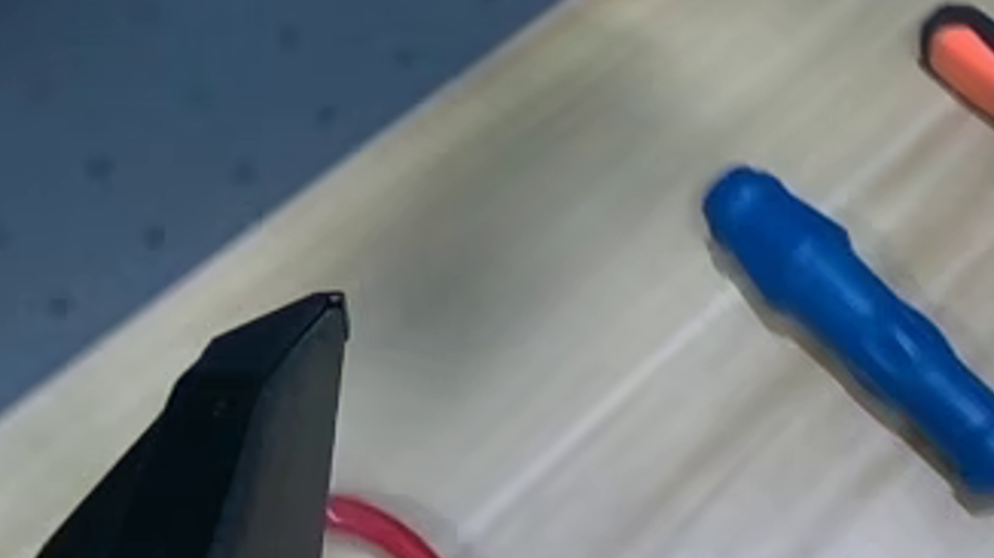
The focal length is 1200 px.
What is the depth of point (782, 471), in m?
0.249
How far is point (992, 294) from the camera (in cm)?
26.8
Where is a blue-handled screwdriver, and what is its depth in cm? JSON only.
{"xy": [791, 251], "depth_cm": 26.0}
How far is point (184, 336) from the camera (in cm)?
27.4
